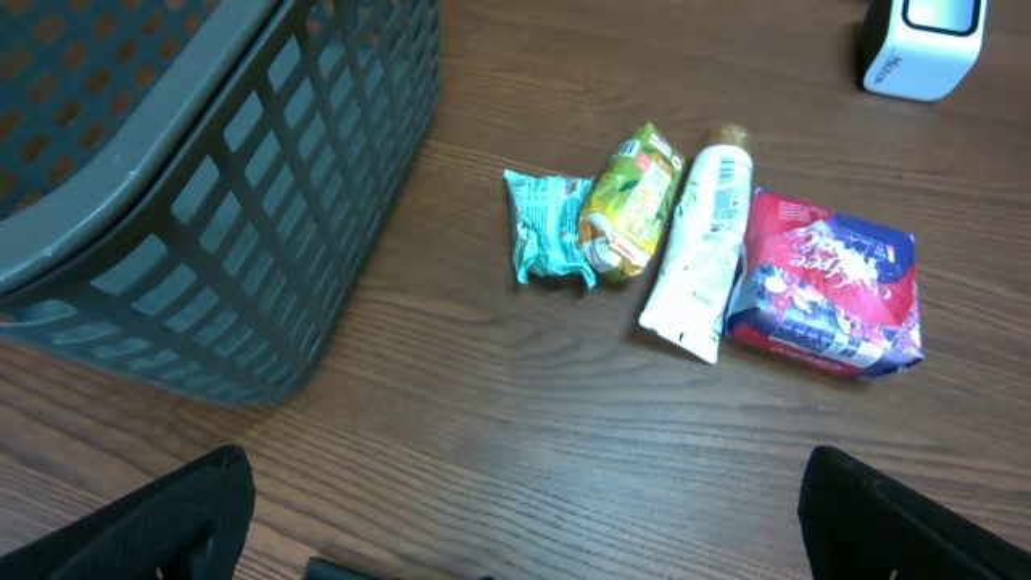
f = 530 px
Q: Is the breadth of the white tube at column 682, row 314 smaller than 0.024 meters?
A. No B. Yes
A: A. No
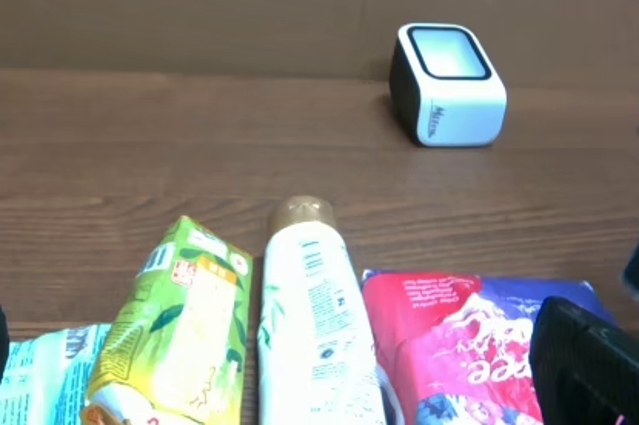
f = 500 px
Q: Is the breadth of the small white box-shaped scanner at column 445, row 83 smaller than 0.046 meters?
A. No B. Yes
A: A. No
